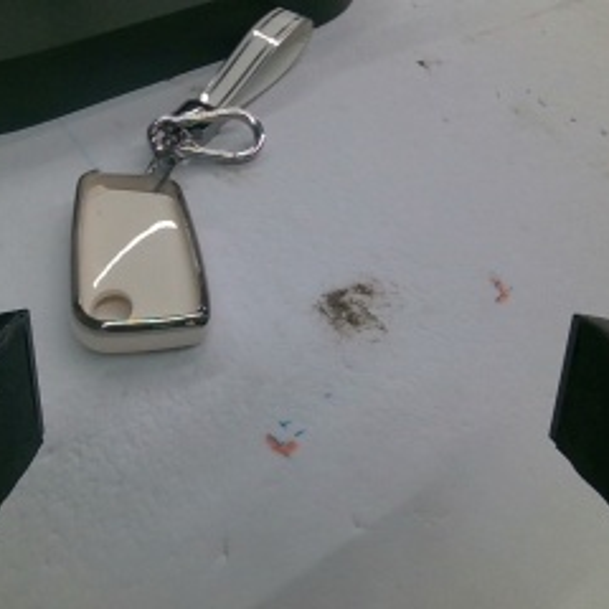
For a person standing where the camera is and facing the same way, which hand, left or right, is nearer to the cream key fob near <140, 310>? left
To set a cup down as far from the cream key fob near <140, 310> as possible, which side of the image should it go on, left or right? right
